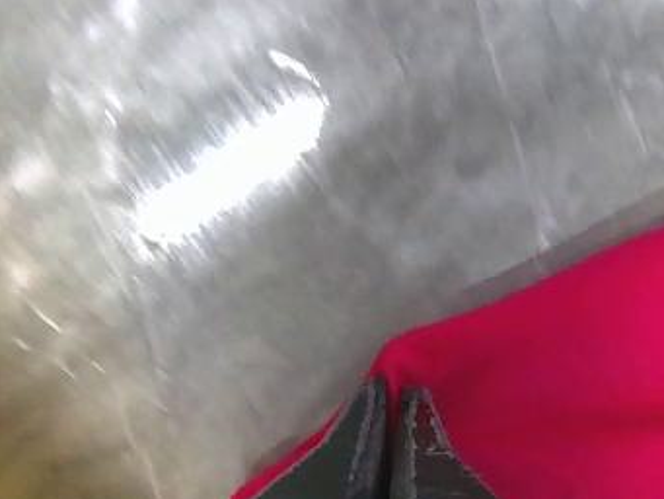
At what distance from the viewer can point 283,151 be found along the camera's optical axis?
0.476 feet

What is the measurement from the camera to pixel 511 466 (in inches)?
5.91

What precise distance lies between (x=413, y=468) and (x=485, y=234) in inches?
2.42

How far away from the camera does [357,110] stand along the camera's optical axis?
5.62 inches

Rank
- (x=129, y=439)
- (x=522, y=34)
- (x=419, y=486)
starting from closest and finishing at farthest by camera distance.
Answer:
1. (x=419, y=486)
2. (x=522, y=34)
3. (x=129, y=439)

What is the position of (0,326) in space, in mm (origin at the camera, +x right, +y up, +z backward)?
(-64, -15, -155)

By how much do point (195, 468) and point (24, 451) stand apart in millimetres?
34

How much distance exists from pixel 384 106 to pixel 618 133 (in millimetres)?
44

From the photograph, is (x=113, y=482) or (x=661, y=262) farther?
(x=113, y=482)

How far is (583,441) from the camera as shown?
0.15 m

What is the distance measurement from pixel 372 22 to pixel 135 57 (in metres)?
0.04

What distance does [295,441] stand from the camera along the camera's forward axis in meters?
0.16

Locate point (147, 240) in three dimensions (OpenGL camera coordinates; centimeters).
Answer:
(-3.4, 0.1, -15.0)

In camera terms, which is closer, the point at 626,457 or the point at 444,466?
the point at 444,466

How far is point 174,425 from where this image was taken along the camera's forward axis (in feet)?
0.52

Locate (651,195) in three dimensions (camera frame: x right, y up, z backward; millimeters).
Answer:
(62, 11, -142)

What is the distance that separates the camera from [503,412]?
149mm

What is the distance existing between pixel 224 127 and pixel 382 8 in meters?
0.04

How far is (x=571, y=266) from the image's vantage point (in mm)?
146

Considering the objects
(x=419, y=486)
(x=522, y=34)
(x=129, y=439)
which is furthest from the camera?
(x=129, y=439)

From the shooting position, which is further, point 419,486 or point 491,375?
point 491,375

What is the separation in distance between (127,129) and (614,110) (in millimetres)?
90

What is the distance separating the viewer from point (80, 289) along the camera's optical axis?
153 mm
